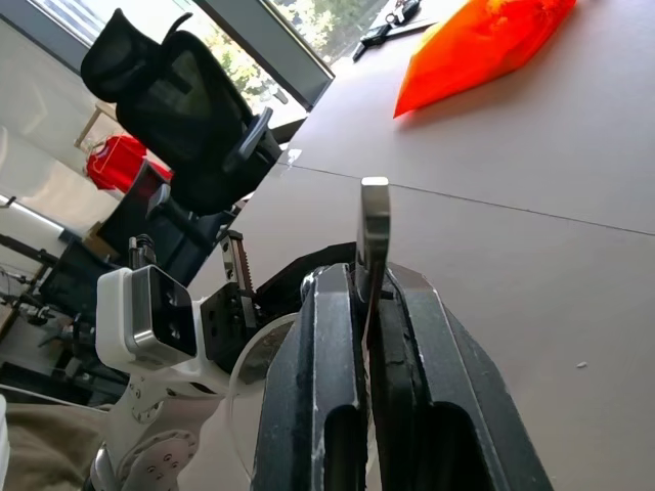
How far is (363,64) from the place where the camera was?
2.348 feet

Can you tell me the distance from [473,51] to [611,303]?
0.939ft

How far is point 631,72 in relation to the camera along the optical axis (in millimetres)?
304

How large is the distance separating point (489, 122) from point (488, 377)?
1.222 ft

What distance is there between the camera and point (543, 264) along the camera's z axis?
0.890ft

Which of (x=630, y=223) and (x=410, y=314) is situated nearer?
(x=410, y=314)

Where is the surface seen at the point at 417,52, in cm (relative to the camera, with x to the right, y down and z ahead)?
(10.3, -22.3, 46.4)

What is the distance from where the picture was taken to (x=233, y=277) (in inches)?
9.77

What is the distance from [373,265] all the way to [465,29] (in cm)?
42.7

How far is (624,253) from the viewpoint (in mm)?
240

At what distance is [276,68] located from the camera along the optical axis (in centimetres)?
106.7

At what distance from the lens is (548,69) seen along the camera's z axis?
0.37 meters

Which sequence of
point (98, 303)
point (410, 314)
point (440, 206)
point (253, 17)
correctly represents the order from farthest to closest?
point (253, 17)
point (440, 206)
point (98, 303)
point (410, 314)

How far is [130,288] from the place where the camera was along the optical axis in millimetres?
209

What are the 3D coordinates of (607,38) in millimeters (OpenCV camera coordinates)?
(232, -175, 338)

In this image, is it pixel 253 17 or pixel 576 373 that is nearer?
pixel 576 373

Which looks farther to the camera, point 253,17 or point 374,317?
point 253,17

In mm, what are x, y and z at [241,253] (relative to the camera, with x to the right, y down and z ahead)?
(-54, 3, 260)

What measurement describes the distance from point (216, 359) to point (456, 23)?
0.40 m

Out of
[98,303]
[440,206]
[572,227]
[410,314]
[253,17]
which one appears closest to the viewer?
[410,314]

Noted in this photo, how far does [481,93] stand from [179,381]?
38.2cm

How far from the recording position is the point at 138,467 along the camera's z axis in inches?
10.62
